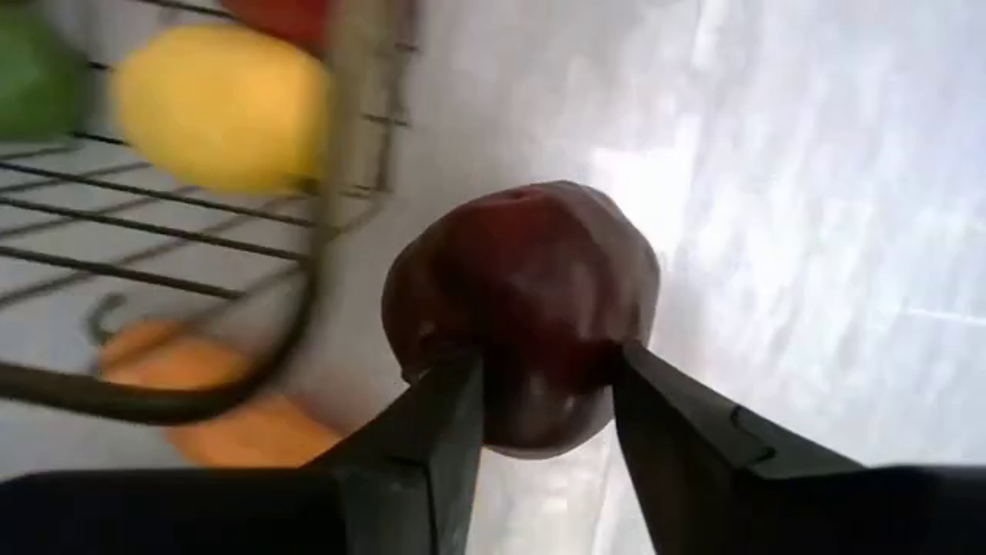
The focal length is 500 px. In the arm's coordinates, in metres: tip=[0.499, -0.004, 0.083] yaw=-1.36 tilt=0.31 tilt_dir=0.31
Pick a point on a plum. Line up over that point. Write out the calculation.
Plum: at (524, 309)
Spot straight below the gripper: (546, 366)
Offset right in the image ≈ -0.005 m
Offset up in the image ≈ 0.013 m
Image right, in the arm's axes = (cos(yaw), sin(yaw)) = (cos(-1.36), sin(-1.36)) = (0.209, -0.978)
Image up, in the arm's axes = (-sin(yaw), cos(yaw)) = (0.978, 0.209)
Move = offset right × image right + offset up × image up = -0.005 × (0.209, -0.978) + 0.013 × (0.978, 0.209) = (0.012, 0.008) m
New position = tip + move = (0.499, -0.004) + (0.012, 0.008) = (0.511, 0.004) m
Distance to move = √(0.012² + 0.008²) = 0.014 m
Already lined up (within 0.02 m)? 0.014 < 0.02, so yes
